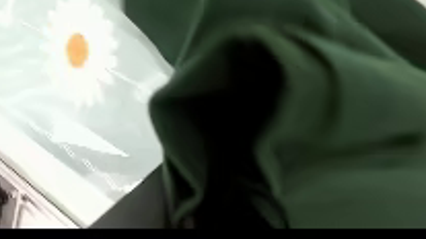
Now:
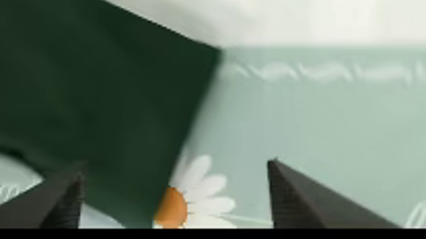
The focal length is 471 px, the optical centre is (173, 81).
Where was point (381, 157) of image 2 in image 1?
out of view
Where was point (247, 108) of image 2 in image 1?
out of view
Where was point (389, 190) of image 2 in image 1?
out of view
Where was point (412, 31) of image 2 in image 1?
out of view
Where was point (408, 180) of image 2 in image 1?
out of view
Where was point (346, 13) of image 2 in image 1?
out of view
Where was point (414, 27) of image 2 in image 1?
out of view
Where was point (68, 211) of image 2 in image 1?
on the gripper
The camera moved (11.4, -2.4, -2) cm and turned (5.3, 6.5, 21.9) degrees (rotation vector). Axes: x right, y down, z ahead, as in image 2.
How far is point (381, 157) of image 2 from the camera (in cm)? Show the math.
In image 1: out of view, so can't triangulate
Depth by eye ≈ 31.8 cm
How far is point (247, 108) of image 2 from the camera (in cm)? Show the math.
In image 1: out of view, so can't triangulate
Depth by eye ≈ 35.9 cm
